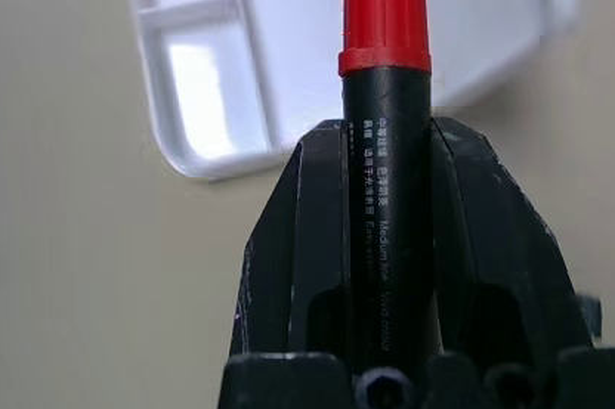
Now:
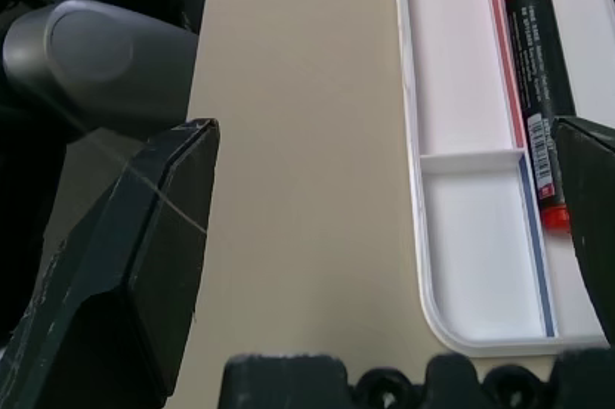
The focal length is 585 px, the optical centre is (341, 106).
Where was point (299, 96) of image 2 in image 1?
out of view
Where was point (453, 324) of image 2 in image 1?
[186, 152]
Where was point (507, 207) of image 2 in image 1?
[232, 48]
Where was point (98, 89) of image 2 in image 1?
out of view
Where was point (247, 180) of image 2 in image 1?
out of view
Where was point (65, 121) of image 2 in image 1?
out of view
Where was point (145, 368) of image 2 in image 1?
on the gripper
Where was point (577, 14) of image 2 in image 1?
out of view
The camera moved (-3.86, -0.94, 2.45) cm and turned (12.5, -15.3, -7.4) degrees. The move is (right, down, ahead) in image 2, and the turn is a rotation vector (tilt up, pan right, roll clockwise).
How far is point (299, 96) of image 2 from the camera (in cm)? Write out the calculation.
Match in image 1: out of view, so can't triangulate
Estimated depth ≈ 23.1 cm
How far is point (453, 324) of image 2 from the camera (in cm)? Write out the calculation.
Match in image 1: (186, 152)
Lens distortion: small
With the camera's turn undone = (186, 152) rotated by (-12.5, 15.3, 7.4) degrees = (330, 270)
Disparity in x = 330 - 453 = -123 px
Pixels from centre = 330 - 341 = -11 px
Depth = (focal length * move right - pixels from centre * move ahead) / disparity = (585 * (-3.86) - (-11) * 2.45) / (-123) = (-2258.1 - (-26.95)) / (-123) = -2231.15 / (-123) = 18.1 cm
